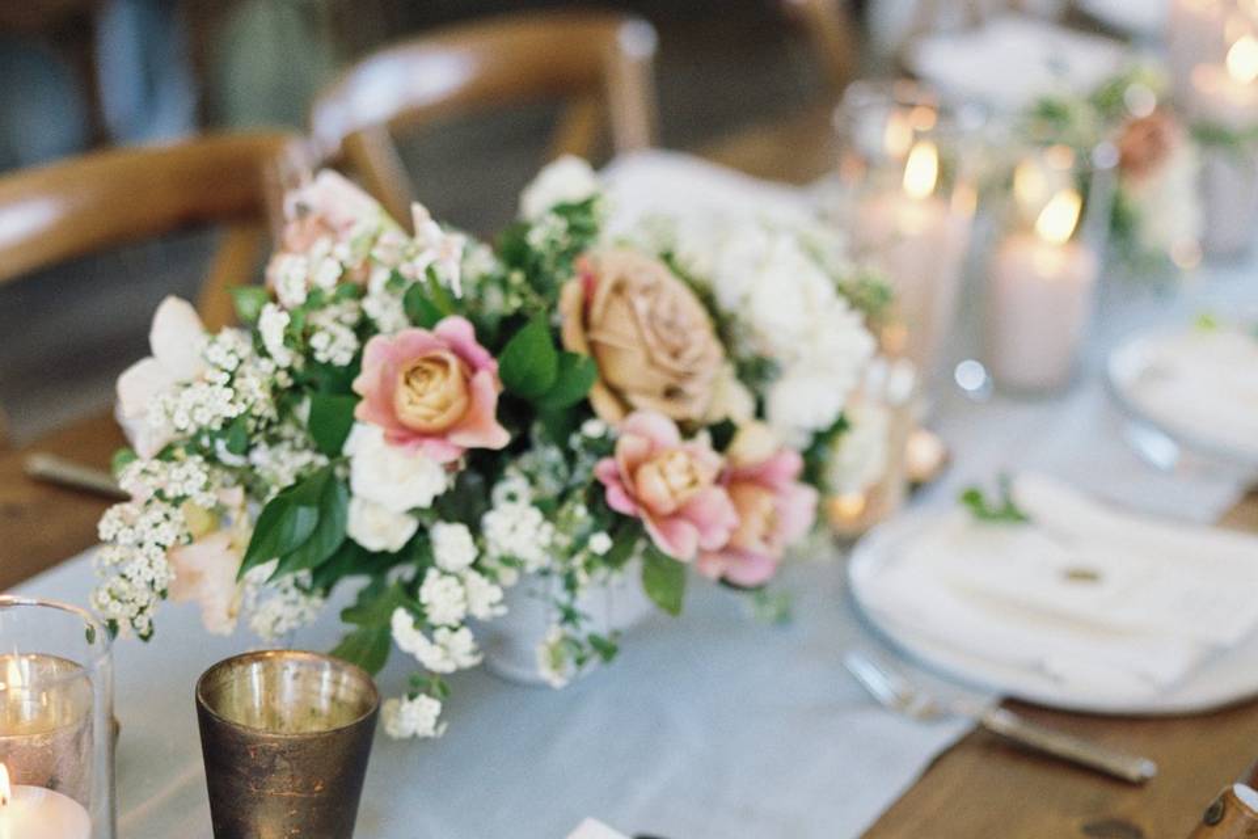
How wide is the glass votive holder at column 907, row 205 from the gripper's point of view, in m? 0.10
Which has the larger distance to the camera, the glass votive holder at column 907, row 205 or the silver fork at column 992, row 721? glass votive holder
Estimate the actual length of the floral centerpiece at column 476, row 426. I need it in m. 0.40
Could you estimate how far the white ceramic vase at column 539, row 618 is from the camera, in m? 1.28
